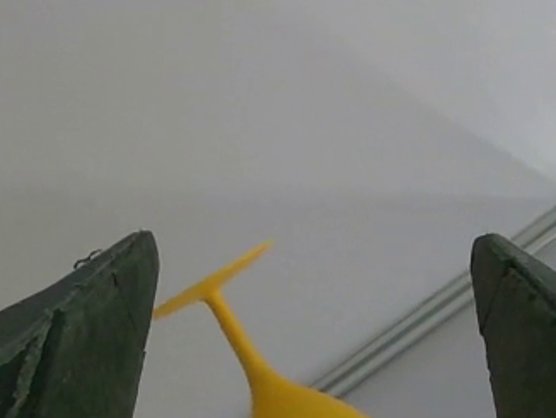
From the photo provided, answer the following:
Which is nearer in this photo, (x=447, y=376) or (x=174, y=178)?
(x=174, y=178)

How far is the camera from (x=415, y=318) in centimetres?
89.6

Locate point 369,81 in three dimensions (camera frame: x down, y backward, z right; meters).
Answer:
(-0.109, -0.557, 0.077)

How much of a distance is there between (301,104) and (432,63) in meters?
0.14

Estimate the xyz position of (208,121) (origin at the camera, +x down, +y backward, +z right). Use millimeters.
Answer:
(-66, -500, -52)

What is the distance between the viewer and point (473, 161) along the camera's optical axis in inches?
28.72

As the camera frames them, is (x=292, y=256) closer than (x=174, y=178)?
No

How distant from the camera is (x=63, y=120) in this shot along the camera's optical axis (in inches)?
17.24

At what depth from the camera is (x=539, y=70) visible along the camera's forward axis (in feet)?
2.23

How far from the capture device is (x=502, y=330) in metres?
0.12

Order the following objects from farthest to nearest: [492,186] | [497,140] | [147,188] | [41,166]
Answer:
1. [492,186]
2. [497,140]
3. [147,188]
4. [41,166]

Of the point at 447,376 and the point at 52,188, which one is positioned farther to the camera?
the point at 447,376

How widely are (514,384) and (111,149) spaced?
396mm

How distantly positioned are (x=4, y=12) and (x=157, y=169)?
6.74 inches

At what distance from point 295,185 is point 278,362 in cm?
29.7

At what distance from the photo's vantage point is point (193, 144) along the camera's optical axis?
0.51m

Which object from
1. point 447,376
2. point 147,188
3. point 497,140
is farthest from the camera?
point 447,376

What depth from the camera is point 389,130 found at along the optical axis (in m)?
0.62

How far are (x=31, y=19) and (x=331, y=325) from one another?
1.783 feet

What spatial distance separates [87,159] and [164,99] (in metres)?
0.07

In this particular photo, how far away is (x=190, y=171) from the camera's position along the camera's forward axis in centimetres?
52.5

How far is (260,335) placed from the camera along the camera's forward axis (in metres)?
0.75

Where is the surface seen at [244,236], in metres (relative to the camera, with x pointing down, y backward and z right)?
(0.024, -0.617, -0.030)
